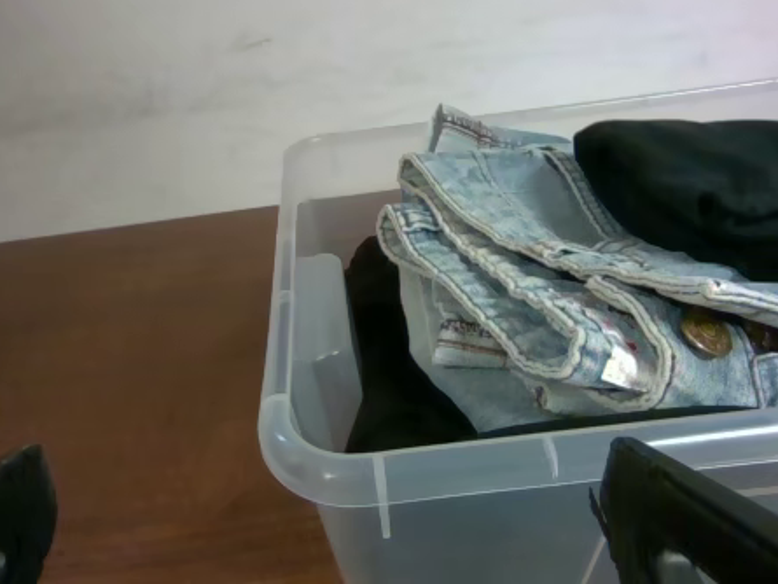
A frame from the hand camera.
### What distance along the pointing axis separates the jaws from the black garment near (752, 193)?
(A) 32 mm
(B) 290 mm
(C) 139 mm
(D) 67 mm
(C)

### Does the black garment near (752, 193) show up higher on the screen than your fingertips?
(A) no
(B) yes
(B)

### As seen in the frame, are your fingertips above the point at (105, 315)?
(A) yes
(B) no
(B)

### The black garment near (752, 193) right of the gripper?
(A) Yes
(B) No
(A)

